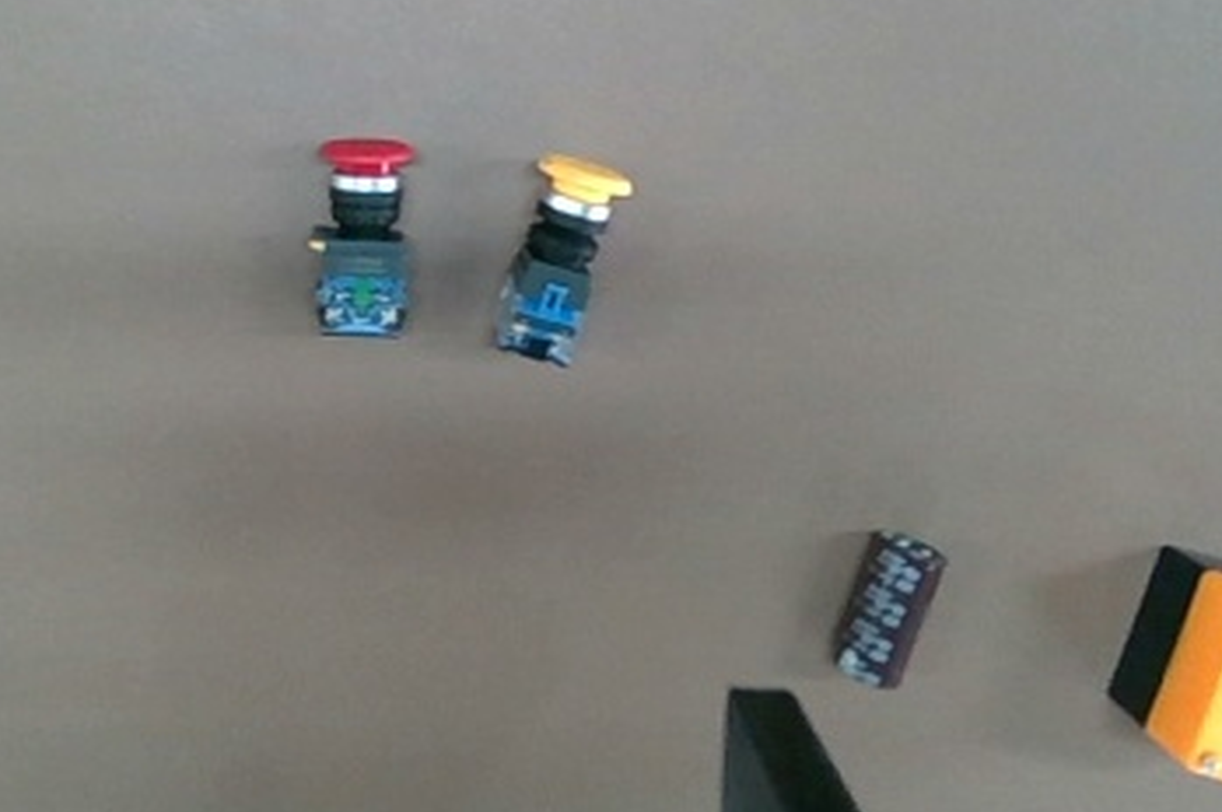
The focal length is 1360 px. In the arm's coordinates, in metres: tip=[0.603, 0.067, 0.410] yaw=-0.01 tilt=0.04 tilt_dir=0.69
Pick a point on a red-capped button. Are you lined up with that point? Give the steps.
Red-capped button: pixel (362, 243)
Going straight down, the gripper lands at: (365, 291)
Error right in the image ≈ 0.000 m
Error up in the image ≈ 0.019 m
Image right, in the arm's axes = (cos(yaw), sin(yaw)) = (cos(-0.01), sin(-0.01)) = (1.000, -0.010)
Image up, in the arm's axes = (-sin(yaw), cos(yaw)) = (0.010, 1.000)
Move = error right * image right + error up * image up = 0.000 * (1.000, -0.010) + 0.019 * (0.010, 1.000) = (0.000, 0.019) m
Target = tip + move = (0.603, 0.067) + (0.000, 0.019) = (0.603, 0.086) m
Length of the move = sqrt(0.000^2 + 0.019^2) = 0.019 m
Lined up (within 0.02 m)? 0.019 < 0.02, so yes
